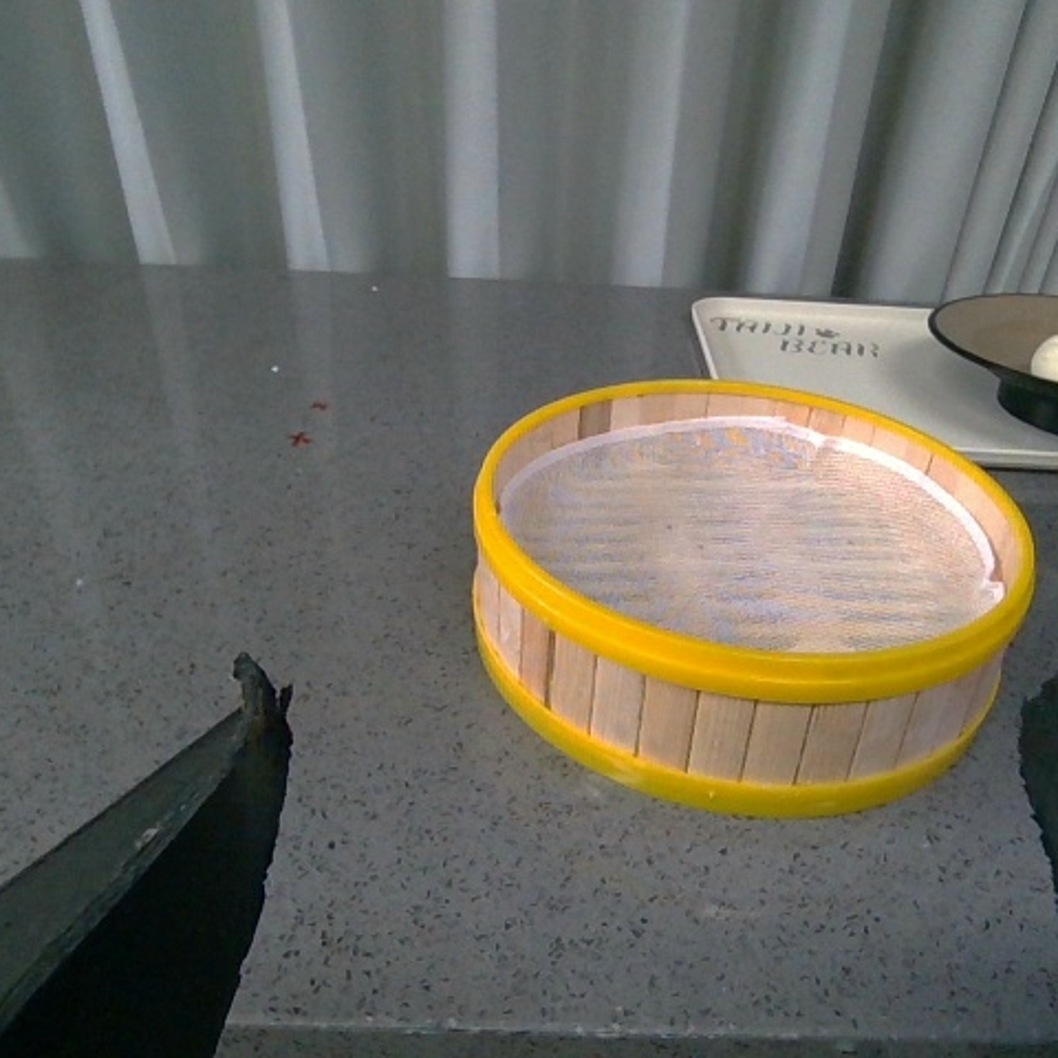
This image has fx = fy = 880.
Side to side, the width of the round yellow-rimmed wooden steamer basket near (697, 721) is about 20.0 centimeters.
In camera coordinates, the round yellow-rimmed wooden steamer basket near (697, 721) has a depth of 28.0 centimeters.
